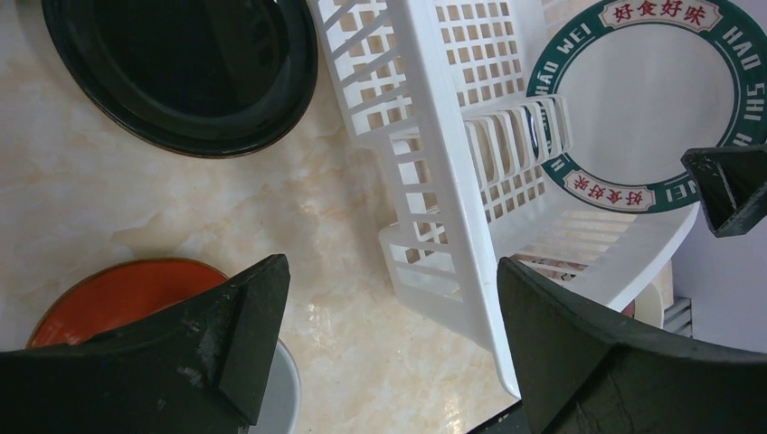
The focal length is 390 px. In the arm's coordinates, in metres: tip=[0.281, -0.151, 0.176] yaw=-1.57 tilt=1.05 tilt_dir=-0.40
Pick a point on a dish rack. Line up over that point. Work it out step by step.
Dish rack: at (432, 59)
Where the gripper would land: (262, 254)
Error right in the picture ~ 0.030 m
Error up in the picture ~ 0.094 m
Picture right, in the arm's axes = (cos(yaw), sin(yaw)) = (cos(-1.57), sin(-1.57)) = (0.001, -1.000)
Picture up, in the arm's axes = (-sin(yaw), cos(yaw)) = (1.000, 0.001)
Move = error right * picture right + error up * picture up = 0.030 * (0.001, -1.000) + 0.094 * (1.000, 0.001) = (0.094, -0.030) m
Target = tip + move = (0.281, -0.151) + (0.094, -0.030) = (0.375, -0.181) m
Length of the move = sqrt(0.094**2 + (-0.030)**2) = 0.099 m
Lined up before moving (within 0.02 m)? 0.099 >= 0.02, so no
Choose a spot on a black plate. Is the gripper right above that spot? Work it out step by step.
Black plate: at (195, 68)
Where the gripper would land: (262, 254)
Error right in the picture ~ -0.051 m
Error up in the picture ~ 0.117 m
Picture right, in the arm's axes = (cos(yaw), sin(yaw)) = (cos(-1.57), sin(-1.57)) = (0.001, -1.000)
Picture up, in the arm's axes = (-sin(yaw), cos(yaw)) = (1.000, 0.001)
Move = error right * picture right + error up * picture up = -0.051 * (0.001, -1.000) + 0.117 * (1.000, 0.001) = (0.117, 0.051) m
Target = tip + move = (0.281, -0.151) + (0.117, 0.051) = (0.398, -0.100) m
Length of the move = sqrt(0.117**2 + 0.051**2) = 0.128 m
Lined up (within 0.02 m)? 0.128 >= 0.02, so no
